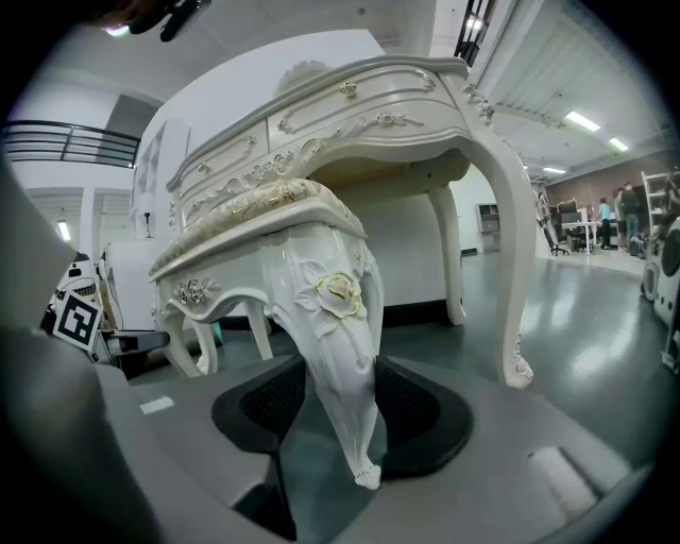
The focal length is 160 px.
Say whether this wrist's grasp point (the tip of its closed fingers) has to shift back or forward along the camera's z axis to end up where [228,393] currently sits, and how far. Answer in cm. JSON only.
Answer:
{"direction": "back", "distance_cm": 6.1}

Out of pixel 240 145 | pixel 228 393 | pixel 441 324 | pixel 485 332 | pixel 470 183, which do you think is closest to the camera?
pixel 228 393

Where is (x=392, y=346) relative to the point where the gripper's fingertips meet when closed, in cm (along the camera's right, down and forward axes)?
(19.4, 20.0, 42.2)

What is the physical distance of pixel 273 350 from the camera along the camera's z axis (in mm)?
639

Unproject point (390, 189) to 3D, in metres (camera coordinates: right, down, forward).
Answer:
(0.179, -0.306, 0.515)

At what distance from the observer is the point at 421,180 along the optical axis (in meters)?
0.47

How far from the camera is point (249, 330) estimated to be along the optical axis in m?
0.90

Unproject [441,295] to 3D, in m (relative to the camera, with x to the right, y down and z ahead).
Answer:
(0.432, 0.086, 0.615)

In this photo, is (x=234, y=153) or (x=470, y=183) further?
(x=470, y=183)

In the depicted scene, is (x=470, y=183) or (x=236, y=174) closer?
(x=236, y=174)

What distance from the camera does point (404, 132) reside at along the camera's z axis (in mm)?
194

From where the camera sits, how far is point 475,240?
2.64 meters

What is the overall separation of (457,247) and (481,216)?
3.34 metres

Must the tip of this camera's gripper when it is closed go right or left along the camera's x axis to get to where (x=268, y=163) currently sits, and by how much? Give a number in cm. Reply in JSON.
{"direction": "left", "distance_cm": 14.1}

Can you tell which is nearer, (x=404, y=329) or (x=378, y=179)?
(x=378, y=179)

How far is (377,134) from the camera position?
0.21 metres

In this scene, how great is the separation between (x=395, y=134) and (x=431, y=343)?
59.1 cm

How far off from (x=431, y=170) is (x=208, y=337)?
3.200ft

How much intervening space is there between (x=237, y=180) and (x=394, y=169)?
47.5cm

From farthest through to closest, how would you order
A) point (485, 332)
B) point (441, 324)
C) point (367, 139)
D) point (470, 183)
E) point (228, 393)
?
1. point (470, 183)
2. point (441, 324)
3. point (485, 332)
4. point (367, 139)
5. point (228, 393)

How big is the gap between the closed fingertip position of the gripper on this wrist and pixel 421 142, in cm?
30.4

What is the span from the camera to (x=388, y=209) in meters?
0.60

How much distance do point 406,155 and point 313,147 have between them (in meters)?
0.17

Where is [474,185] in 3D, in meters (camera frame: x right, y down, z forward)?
(2.741, -1.846, 2.444)

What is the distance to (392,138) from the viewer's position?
8.03 inches

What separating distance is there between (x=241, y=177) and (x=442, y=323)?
2.740ft

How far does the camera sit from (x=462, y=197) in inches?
101.03
